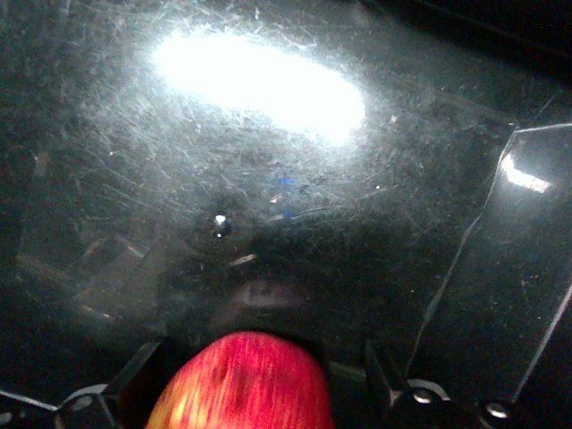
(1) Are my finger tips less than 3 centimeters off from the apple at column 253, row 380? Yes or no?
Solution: no
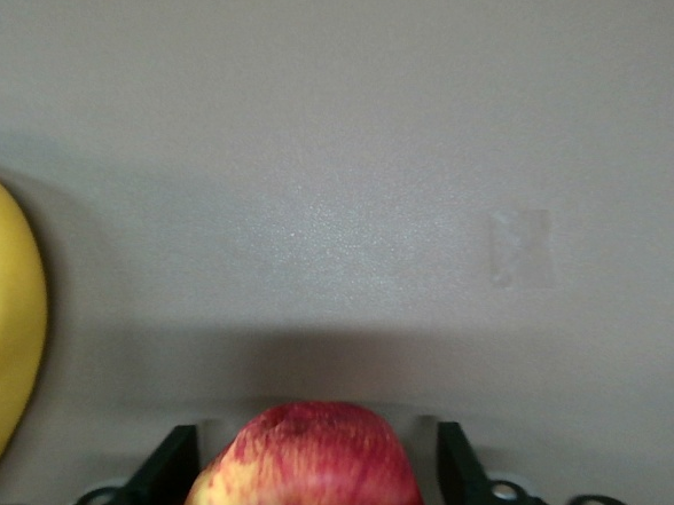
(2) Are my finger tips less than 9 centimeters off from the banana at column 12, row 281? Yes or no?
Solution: no
